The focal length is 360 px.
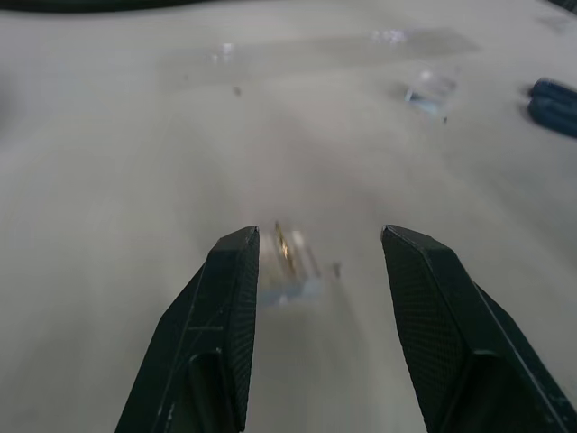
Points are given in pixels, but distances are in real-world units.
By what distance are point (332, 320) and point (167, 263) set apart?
73 millimetres

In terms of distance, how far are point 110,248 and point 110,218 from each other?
0.056 feet

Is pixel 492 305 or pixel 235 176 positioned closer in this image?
pixel 492 305

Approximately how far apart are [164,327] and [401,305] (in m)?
0.054

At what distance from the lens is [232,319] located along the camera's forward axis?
0.064 meters

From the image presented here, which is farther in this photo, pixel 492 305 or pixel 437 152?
pixel 437 152

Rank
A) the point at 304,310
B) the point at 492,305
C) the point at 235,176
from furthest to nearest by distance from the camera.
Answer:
the point at 235,176
the point at 304,310
the point at 492,305

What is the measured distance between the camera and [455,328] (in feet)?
0.200

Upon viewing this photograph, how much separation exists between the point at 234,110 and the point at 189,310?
19.1 centimetres

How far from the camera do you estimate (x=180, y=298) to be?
0.229 feet

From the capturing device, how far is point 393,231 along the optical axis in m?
0.092

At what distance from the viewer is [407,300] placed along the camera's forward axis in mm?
82

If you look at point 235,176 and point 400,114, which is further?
point 400,114

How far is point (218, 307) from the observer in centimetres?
6.6

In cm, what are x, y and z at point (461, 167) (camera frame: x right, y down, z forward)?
(11.3, -3.4, 23.5)

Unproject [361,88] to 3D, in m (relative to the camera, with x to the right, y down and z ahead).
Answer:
(0.056, -0.102, 0.282)

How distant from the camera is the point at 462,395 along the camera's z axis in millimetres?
62

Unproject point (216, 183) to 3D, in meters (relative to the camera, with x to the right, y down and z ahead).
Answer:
(-0.038, -0.018, 0.188)

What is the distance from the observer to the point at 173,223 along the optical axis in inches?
6.60

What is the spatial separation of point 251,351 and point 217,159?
0.465 ft

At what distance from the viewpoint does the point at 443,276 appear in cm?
6.9

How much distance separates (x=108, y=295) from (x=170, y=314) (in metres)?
0.088

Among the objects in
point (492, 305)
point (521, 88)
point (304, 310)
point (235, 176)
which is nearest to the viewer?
point (492, 305)
